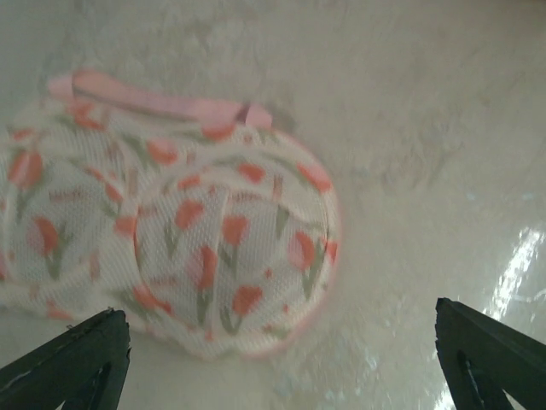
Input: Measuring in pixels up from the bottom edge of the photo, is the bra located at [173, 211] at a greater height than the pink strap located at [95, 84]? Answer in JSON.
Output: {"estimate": "no"}
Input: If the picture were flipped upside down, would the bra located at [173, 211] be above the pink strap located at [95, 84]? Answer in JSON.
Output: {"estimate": "yes"}
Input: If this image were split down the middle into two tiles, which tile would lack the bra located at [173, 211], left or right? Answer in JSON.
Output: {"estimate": "right"}
